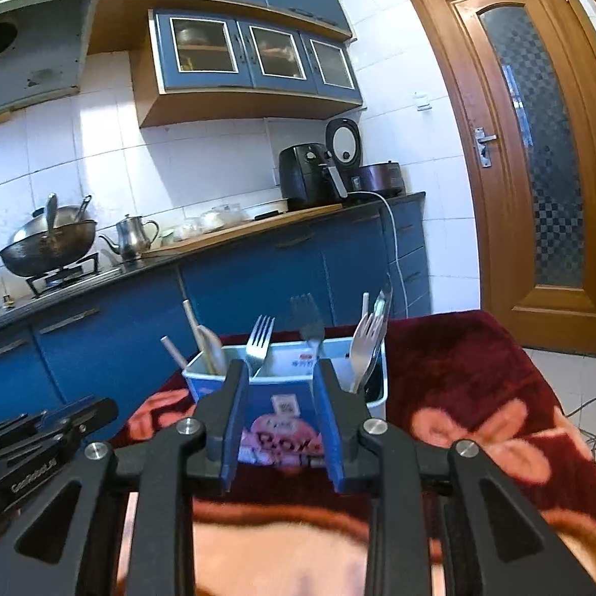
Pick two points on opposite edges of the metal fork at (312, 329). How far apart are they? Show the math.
True size ~ 5.8 cm
Opposite edges: (299, 296), (320, 349)
Apparent size = sqrt((320 - 299)**2 + (349 - 296)**2) = 57 px
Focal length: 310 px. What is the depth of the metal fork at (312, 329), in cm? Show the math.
Distance from the camera = focal length * true size / apparent size = 310 * 5.8 / 57 = 31.5 cm
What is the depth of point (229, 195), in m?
1.335
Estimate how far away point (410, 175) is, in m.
1.403
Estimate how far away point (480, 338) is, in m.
0.398
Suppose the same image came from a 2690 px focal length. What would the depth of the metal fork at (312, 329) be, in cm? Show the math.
Distance from the camera = focal length * true size / apparent size = 2690 * 5.8 / 57 = 273.7 cm
